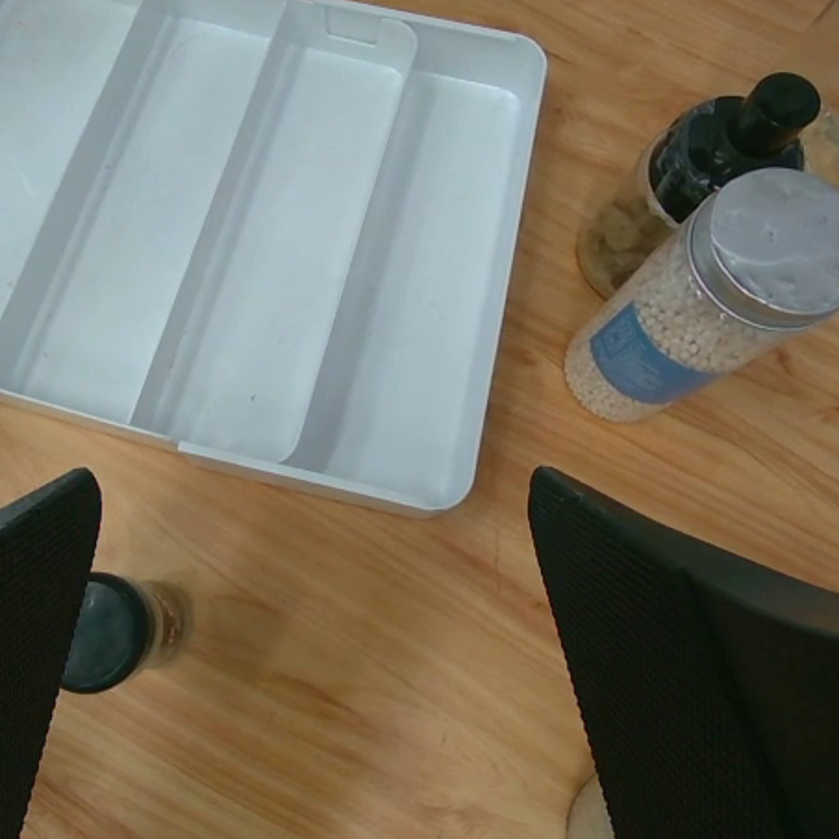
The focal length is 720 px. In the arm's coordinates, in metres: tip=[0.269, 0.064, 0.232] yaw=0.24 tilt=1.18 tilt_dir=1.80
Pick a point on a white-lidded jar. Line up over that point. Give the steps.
White-lidded jar: at (775, 254)
Spot straight below the gripper: (307, 567)
Gap right in the image ≈ 0.156 m
Gap up in the image ≈ 0.092 m
Image right, in the arm's axes = (cos(yaw), sin(yaw)) = (cos(0.24), sin(0.24)) = (0.971, 0.238)
Image up, in the arm's axes = (-sin(yaw), cos(yaw)) = (-0.238, 0.971)
Move = gap right × image right + gap up × image up = 0.156 × (0.971, 0.238) + 0.092 × (-0.238, 0.971) = (0.130, 0.126) m
New position = tip + move = (0.269, 0.064) + (0.130, 0.126) = (0.399, 0.190) m
Distance to move = √(0.130² + 0.126²) = 0.181 m
Lined up before the move (within 0.02 m)? 0.181 ≥ 0.02, so no
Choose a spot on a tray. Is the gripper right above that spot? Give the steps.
Tray: at (182, 210)
Spot straight below the gripper: (307, 567)
Gap right in the image ≈ -0.073 m
Gap up in the image ≈ 0.196 m
Image right, in the arm's axes = (cos(yaw), sin(yaw)) = (cos(0.24), sin(0.24)) = (0.971, 0.238)
Image up, in the arm's axes = (-sin(yaw), cos(yaw)) = (-0.238, 0.971)
Move = gap right × image right + gap up × image up = -0.073 × (0.971, 0.238) + 0.196 × (-0.238, 0.971) = (-0.118, 0.173) m
New position = tip + move = (0.269, 0.064) + (-0.118, 0.173) = (0.151, 0.237) m
Distance to move = √((-0.118)² + 0.173²) = 0.209 m
Lined up (within 0.02 m)? 0.209 ≥ 0.02, so no
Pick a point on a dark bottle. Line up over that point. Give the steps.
Dark bottle: at (728, 136)
Spot straight below the gripper: (307, 567)
Gap right in the image ≈ 0.169 m
Gap up in the image ≈ 0.162 m
Image right, in the arm's axes = (cos(yaw), sin(yaw)) = (cos(0.24), sin(0.24)) = (0.971, 0.238)
Image up, in the arm's axes = (-sin(yaw), cos(yaw)) = (-0.238, 0.971)
Move = gap right × image right + gap up × image up = 0.169 × (0.971, 0.238) + 0.162 × (-0.238, 0.971) = (0.126, 0.198) m
New position = tip + move = (0.269, 0.064) + (0.126, 0.198) = (0.395, 0.262) m
Distance to move = √(0.126² + 0.198²) = 0.235 m
Lined up before the move (within 0.02 m)? 0.235 ≥ 0.02, so no
